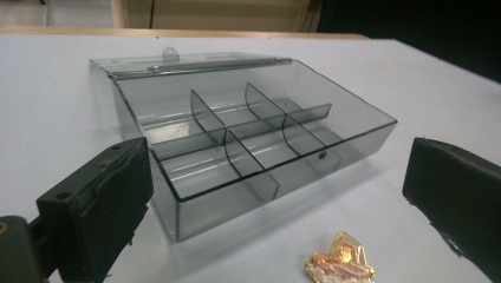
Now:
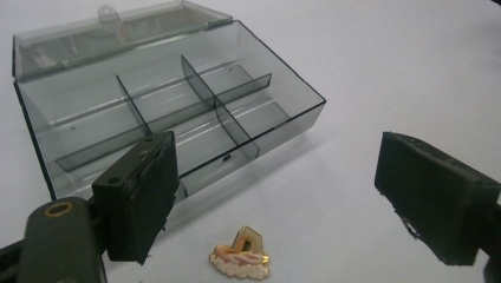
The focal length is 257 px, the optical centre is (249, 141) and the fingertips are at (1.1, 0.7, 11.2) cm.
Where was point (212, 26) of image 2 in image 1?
[276, 61]
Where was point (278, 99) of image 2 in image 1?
[335, 129]
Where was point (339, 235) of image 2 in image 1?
[438, 257]
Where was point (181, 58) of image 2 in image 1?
[247, 85]
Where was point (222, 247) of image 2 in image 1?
[320, 254]
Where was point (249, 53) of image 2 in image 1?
[306, 88]
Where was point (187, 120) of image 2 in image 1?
[256, 135]
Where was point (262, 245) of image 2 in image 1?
[363, 256]
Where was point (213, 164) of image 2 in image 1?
[308, 159]
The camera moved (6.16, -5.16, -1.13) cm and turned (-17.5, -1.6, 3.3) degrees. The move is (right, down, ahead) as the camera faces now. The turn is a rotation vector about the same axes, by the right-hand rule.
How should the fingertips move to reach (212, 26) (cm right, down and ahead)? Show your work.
In image 1: (276, 61)
Lens distortion: small
Without the rotation = (276, 61) rotated by (17.5, 1.6, -3.3) degrees = (280, -40)
Parallax in x = 280 - 212 = 68 px
Pixels from centre = 280 - 249 = 31 px
Depth = (focal length * move right - pixels from centre * move ahead) / parallax = (257 * 6.16 - 31 * (-1.13)) / 68 = (1583.12 - (-35.03)) / 68 = 1618.15 / 68 = 23.8 cm
Right of the camera = (x - centre x) * depth / focal length = (212 - 249) * 23.8 / 257 = -3.4 cm
Down from the camera = (y - centre y) * depth / focal length = (26 - 141) * 23.8 / 257 = -10.6 cm
From the fingertips = (right, down, depth) - fingertips = (-3.4, -10.6, 23.8) - (1.1, 0.7, 11.2) = (-4.5, -11.3, 12.6) cm
Between the fingers? no
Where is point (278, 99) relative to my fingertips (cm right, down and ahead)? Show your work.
In image 1: (335, 129)
Lens distortion: small
Without the rotation = (335, 129) rotated by (17.5, 1.6, -3.3) degrees = (346, 40)
Parallax in x = 346 - 278 = 68 px
Pixels from centre = 346 - 249 = 97 px
Depth = (focal length * move right - pixels from centre * move ahead) / parallax = (257 * 6.16 - 97 * (-1.13)) / 68 = (1583.12 - (-109.61)) / 68 = 1692.73 / 68 = 24.9 cm
Right of the camera = (x - centre x) * depth / focal length = (278 - 249) * 24.9 / 257 = 2.8 cm
Down from the camera = (y - centre y) * depth / focal length = (99 - 141) * 24.9 / 257 = -4.1 cm
From the fingertips = (right, down, depth) - fingertips = (2.8, -4.1, 24.9) - (1.1, 0.7, 11.2) = (1.7, -4.8, 13.7) cm
Between the fingers? no
